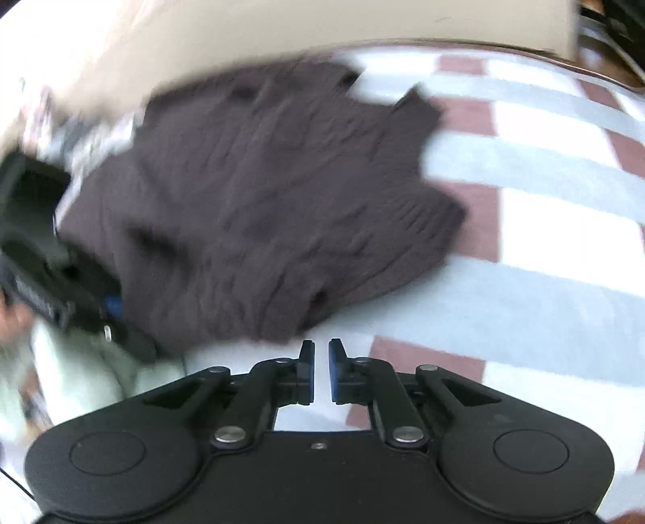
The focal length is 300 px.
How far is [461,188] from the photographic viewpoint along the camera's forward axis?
21.0 centimetres

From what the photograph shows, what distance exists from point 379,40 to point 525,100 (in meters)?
0.245

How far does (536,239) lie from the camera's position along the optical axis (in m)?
0.173

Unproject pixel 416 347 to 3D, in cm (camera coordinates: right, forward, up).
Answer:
(5.9, 17.2, -3.8)

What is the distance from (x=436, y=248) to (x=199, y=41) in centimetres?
60.4

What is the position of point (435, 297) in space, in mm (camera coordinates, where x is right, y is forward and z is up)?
(75, 182, -8)

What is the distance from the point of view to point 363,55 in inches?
14.68

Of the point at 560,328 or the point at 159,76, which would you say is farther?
the point at 159,76

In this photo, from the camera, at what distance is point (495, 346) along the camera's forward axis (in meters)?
0.155

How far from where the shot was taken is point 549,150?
0.199m

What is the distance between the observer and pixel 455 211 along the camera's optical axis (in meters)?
0.189

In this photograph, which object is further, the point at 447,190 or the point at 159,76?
the point at 159,76

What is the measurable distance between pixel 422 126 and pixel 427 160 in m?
0.044

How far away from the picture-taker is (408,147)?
0.782ft

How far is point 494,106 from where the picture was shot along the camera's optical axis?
0.792 feet

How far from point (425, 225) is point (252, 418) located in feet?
0.562

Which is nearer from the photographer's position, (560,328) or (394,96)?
(560,328)

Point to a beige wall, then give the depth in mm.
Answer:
(281,36), 388 mm

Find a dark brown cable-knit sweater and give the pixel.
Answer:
(258, 210)
